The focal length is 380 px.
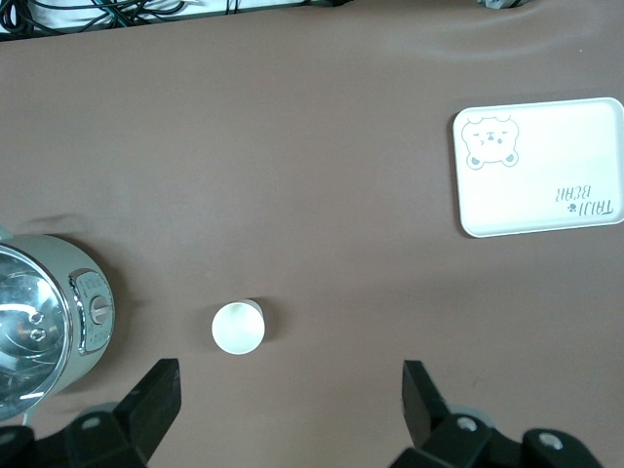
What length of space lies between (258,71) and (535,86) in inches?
18.85

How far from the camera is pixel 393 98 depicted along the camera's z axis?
640mm

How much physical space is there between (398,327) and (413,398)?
21.17 inches

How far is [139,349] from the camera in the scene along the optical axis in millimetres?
629

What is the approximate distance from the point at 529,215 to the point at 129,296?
2.290 ft

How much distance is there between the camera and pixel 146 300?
62.8 cm

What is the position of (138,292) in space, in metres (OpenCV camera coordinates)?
(-0.293, 0.090, 0.627)

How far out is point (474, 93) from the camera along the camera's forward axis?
0.647 metres

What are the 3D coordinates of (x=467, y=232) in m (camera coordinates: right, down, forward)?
(0.261, -0.010, 0.647)

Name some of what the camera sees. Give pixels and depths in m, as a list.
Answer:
- pot (90,336): 0.524 m

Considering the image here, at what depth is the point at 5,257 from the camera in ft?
1.733

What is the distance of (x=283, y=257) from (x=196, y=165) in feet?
0.692

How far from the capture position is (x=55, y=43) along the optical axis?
0.609 metres

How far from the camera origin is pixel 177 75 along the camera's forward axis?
621mm

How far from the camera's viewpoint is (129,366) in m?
0.628
